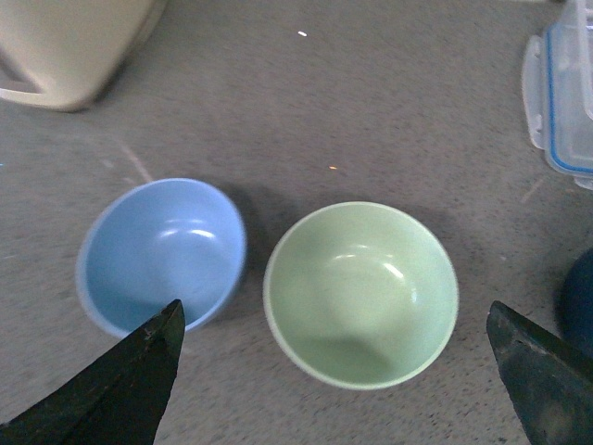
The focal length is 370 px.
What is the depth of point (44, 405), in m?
0.06
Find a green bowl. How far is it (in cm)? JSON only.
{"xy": [361, 296], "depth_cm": 31.5}
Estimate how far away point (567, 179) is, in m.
0.34
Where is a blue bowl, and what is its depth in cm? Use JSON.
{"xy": [170, 241], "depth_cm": 34.6}
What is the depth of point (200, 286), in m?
0.33
